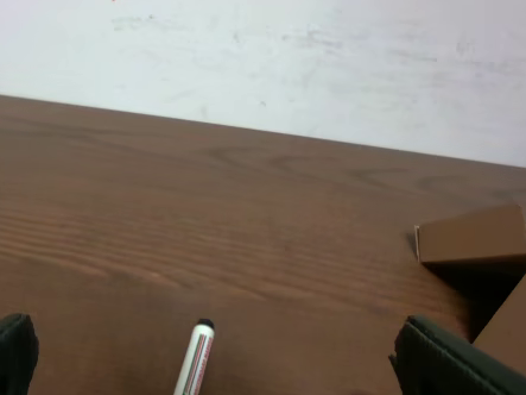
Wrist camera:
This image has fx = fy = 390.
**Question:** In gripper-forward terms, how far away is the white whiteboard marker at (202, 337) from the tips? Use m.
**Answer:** 0.129

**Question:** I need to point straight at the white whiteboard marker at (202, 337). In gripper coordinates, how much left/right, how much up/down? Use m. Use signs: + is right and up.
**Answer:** -0.006, -0.132

